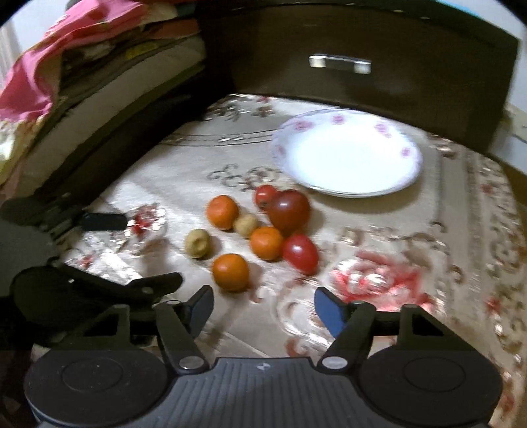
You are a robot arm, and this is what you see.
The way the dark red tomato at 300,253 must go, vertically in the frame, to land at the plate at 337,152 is up.
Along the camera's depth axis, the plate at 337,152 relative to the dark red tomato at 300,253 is farther.
